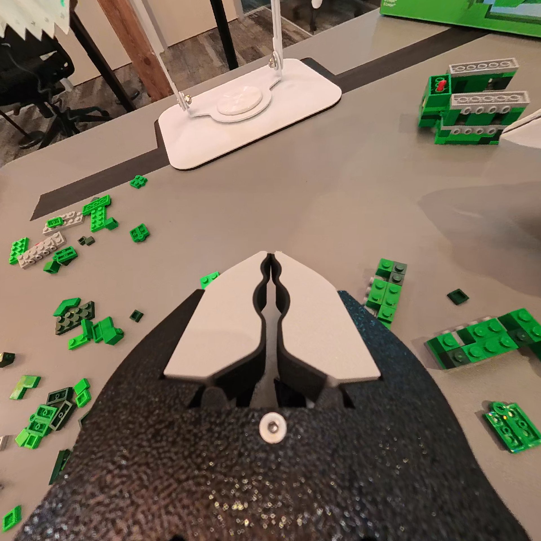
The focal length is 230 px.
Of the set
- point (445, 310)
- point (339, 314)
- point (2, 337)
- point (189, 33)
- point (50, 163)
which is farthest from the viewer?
point (189, 33)

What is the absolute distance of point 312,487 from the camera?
41mm

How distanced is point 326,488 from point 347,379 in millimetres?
26

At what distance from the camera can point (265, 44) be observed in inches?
84.76

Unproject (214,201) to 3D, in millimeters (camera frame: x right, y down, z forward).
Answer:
(-57, -71, 231)

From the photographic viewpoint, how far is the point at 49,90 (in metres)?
1.085

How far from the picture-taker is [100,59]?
1258 mm

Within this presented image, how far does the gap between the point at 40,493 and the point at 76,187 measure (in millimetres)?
313

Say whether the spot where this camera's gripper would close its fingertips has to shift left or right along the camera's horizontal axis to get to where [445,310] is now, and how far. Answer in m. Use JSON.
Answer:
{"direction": "right", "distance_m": 0.109}

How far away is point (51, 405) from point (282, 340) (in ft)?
0.629

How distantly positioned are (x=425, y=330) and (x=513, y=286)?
0.202 ft

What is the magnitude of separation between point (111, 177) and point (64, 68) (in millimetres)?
2205

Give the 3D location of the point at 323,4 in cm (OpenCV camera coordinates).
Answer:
(53.2, -266.4, 227.2)

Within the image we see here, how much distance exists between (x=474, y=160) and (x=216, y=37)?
3.484 m

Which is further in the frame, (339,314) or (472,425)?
(472,425)

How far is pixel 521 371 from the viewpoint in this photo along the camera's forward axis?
0.120 meters

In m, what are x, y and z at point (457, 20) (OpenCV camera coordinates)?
(0.241, -0.322, 0.292)

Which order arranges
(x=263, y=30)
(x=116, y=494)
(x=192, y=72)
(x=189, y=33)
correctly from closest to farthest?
1. (x=116, y=494)
2. (x=192, y=72)
3. (x=263, y=30)
4. (x=189, y=33)

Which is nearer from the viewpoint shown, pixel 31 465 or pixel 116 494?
pixel 116 494

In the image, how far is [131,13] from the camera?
151.1 cm

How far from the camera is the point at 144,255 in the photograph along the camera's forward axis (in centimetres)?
21.4

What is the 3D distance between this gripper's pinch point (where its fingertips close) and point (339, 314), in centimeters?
7.0

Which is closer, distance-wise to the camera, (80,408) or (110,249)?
(80,408)

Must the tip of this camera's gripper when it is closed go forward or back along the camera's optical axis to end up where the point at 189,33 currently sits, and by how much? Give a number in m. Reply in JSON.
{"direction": "forward", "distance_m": 2.487}

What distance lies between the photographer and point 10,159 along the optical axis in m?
2.040

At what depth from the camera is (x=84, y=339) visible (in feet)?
0.585

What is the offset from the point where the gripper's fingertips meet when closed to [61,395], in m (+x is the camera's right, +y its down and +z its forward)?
(-0.148, 0.097, 0.016)
